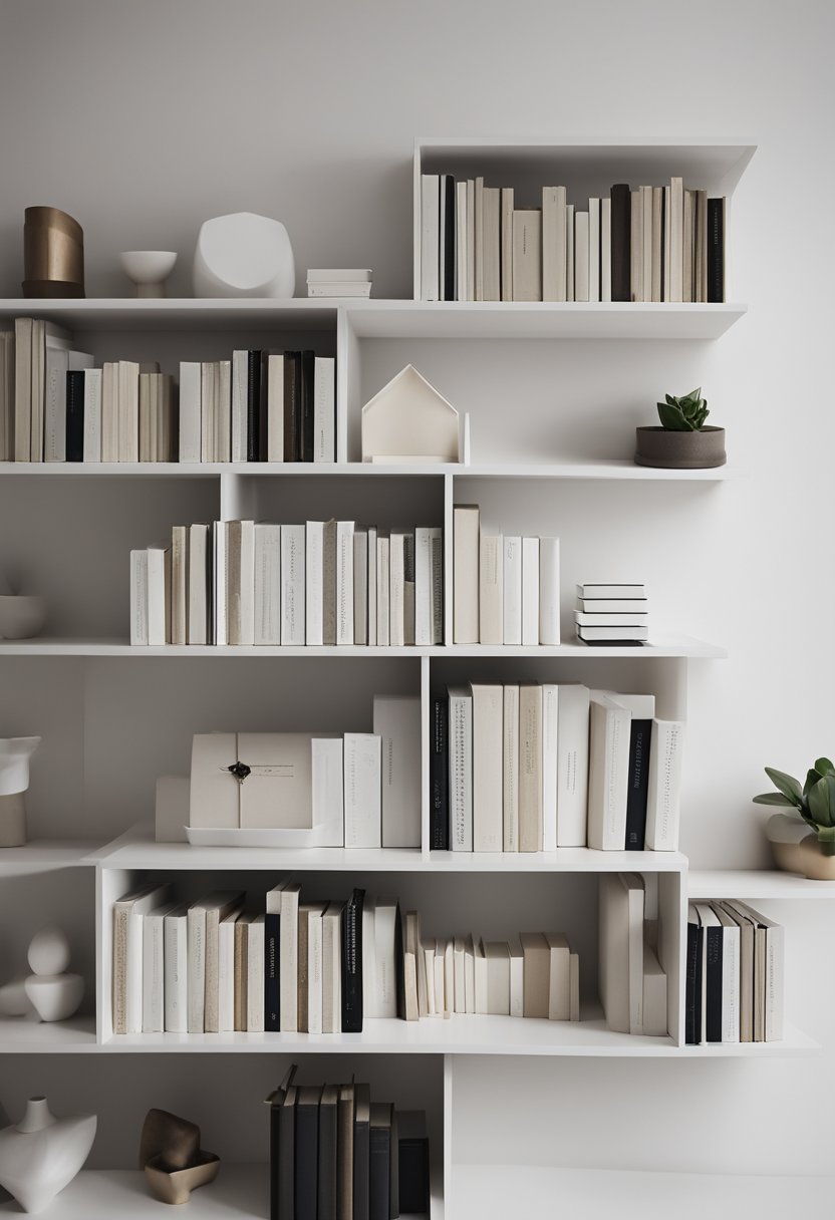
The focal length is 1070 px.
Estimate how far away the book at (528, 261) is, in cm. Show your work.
Edges: (526, 209), (526, 301)
Real size ≈ 18.2 cm
Size in pixels = 301 − 209 = 92 px
Depth = focal length × real size ÷ size in pixels = 1070 × 18.2 ÷ 92 = 211.7 cm
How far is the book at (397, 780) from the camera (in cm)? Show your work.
Edges: (397, 697), (397, 848)
Real size ≈ 29.5 cm
Size in pixels = 848 − 697 = 151 px
Depth = focal length × real size ÷ size in pixels = 1070 × 29.5 ÷ 151 = 209.0 cm
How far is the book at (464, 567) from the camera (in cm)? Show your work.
Edges: (466, 506), (465, 644)
Real size ≈ 26.5 cm
Size in pixels = √((466 − 465)² + (644 − 506)²) = 138 px
Depth = focal length × real size ÷ size in pixels = 1070 × 26.5 ÷ 138 = 205.5 cm
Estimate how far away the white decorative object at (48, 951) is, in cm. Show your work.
Edges: (47, 930), (47, 977)
Real size ≈ 9.3 cm
Size in pixels = 977 − 930 = 47 px
Depth = focal length × real size ÷ size in pixels = 1070 × 9.3 ÷ 47 = 211.7 cm
